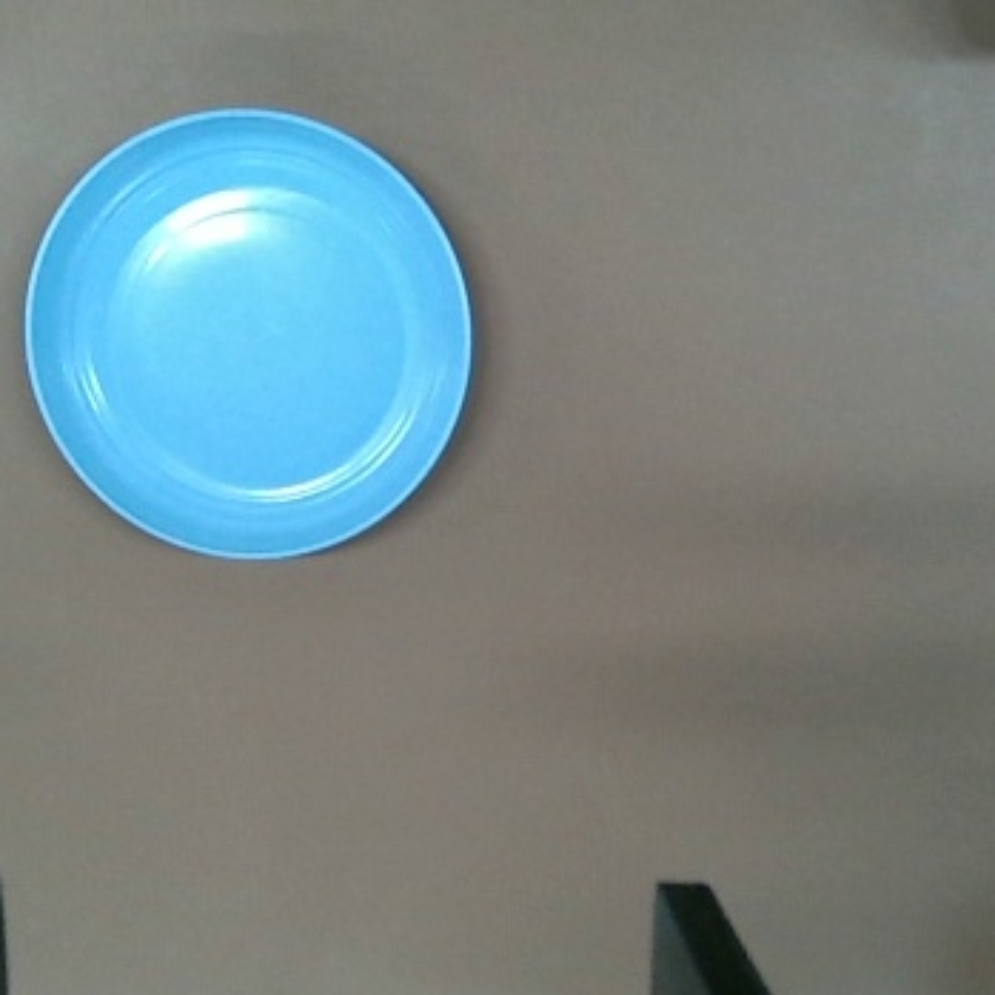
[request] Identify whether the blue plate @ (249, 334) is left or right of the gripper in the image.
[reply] left
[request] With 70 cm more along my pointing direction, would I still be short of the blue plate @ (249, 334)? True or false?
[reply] false
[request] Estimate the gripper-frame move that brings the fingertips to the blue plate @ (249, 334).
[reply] 6.1 cm left, 9.8 cm up and 35.9 cm forward
